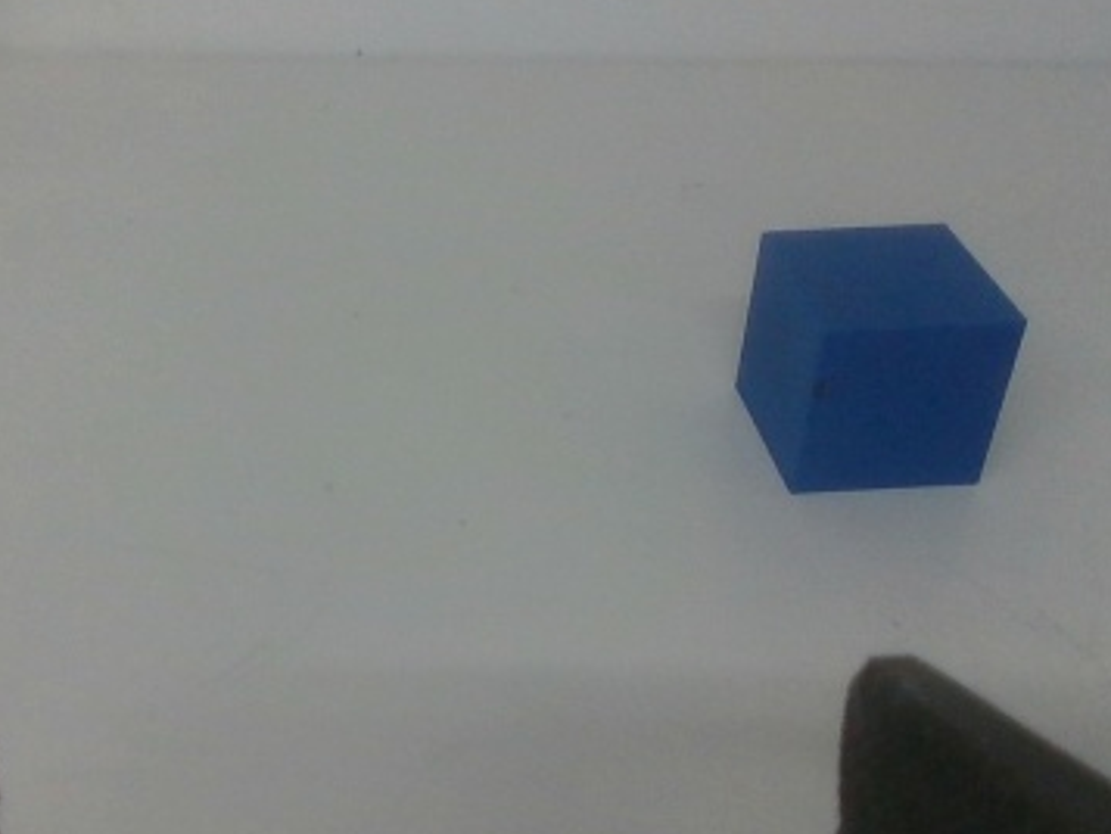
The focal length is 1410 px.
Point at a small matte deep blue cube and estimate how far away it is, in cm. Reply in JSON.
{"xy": [885, 328], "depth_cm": 33.6}
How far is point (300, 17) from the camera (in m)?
0.615
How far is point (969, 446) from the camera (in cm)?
36.0
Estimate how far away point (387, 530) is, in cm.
35.7
